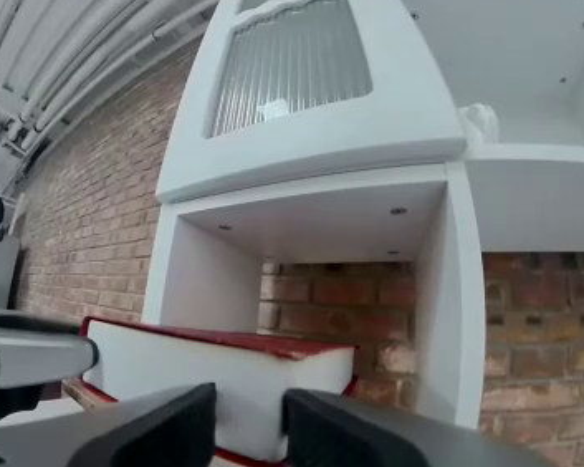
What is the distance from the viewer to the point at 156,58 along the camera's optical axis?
125.6cm

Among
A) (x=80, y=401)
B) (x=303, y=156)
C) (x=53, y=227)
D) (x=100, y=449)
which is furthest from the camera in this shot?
(x=53, y=227)

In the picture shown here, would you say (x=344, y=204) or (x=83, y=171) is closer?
(x=344, y=204)

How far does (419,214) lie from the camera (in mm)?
220

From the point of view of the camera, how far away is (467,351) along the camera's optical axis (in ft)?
0.417

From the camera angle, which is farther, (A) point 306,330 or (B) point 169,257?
(A) point 306,330

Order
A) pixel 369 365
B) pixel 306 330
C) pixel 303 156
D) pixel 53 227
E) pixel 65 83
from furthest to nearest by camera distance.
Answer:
pixel 65 83 → pixel 53 227 → pixel 306 330 → pixel 369 365 → pixel 303 156

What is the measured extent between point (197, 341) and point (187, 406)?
34mm

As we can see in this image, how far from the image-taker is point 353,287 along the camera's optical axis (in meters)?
0.458

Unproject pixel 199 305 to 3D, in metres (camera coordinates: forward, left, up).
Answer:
(0.273, 0.109, -0.084)

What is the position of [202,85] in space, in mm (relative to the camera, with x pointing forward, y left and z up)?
(302, 113, 200)

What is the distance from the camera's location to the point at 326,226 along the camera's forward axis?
0.266m

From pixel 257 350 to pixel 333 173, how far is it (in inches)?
5.98

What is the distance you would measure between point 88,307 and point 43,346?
36.62 inches

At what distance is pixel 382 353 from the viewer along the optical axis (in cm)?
40.1

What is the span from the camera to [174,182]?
251 millimetres

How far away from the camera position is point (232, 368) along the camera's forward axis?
9.3 cm

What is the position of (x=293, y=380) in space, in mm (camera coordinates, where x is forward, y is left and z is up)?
(92, -2, -60)

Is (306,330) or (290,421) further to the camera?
(306,330)

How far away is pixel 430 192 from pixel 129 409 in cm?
22.1

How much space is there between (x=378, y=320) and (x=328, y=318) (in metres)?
0.091

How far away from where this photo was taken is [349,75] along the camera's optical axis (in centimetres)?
22.0

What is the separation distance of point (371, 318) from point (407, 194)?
302mm
